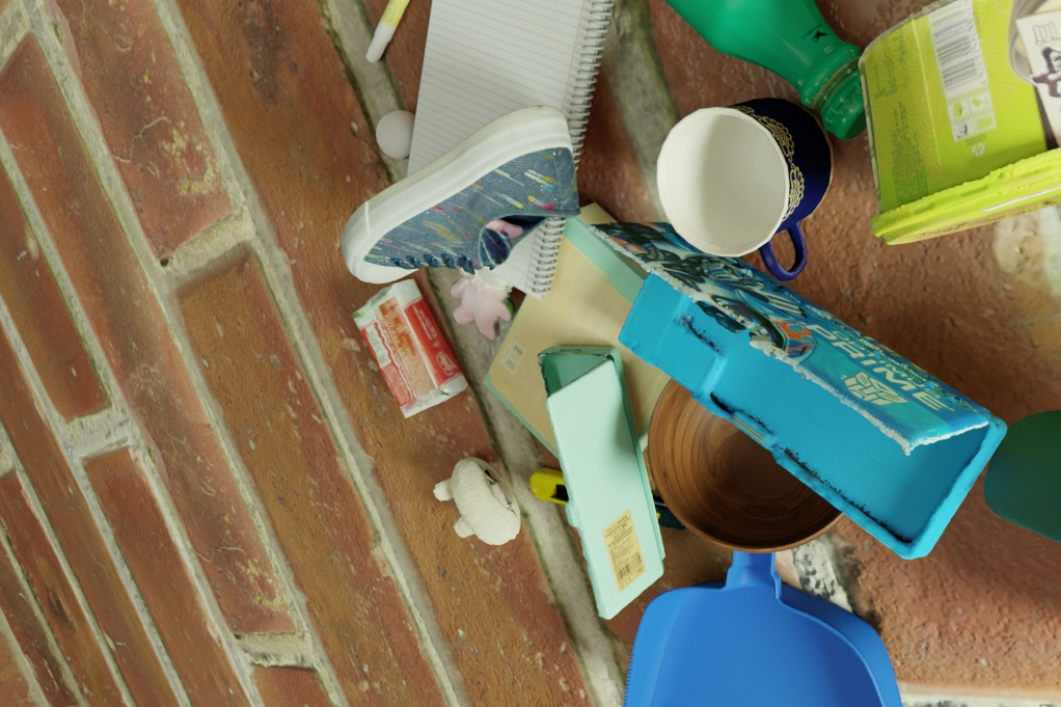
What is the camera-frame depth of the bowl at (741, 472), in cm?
64.5
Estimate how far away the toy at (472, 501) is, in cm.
87.7
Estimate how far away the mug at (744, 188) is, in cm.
57.9
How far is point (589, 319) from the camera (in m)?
0.717
